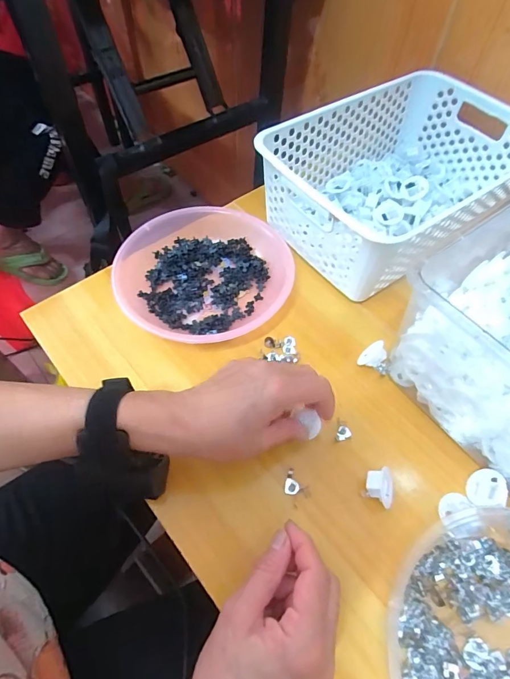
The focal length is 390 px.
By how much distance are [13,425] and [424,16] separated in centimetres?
69.1

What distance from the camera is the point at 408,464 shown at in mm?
362

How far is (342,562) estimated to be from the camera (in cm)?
31.4

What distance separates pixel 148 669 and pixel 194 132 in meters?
0.677

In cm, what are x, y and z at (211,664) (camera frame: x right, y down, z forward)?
(-2.6, 19.7, 23.8)

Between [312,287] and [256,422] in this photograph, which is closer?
[256,422]

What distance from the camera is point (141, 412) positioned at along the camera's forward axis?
28.1cm

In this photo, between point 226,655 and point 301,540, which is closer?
point 226,655

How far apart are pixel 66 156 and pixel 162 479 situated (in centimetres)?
65.4

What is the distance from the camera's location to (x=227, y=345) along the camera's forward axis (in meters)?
0.420

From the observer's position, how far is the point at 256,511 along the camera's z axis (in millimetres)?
332

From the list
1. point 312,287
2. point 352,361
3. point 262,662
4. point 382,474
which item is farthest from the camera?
point 312,287

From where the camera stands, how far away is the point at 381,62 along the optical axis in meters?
0.611

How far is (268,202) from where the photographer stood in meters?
0.476

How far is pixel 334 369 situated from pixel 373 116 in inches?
13.91

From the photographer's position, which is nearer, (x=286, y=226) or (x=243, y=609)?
(x=243, y=609)

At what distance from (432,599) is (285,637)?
0.432 feet

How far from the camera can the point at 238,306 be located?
440mm

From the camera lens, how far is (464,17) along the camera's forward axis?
501 mm

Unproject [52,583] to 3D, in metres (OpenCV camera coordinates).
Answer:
(-0.228, 0.275, 0.443)

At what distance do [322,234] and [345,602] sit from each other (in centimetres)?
33.1

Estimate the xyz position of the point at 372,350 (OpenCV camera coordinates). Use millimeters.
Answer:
(119, 11, 398)

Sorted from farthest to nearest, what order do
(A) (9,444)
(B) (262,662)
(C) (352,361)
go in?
(C) (352,361) → (A) (9,444) → (B) (262,662)
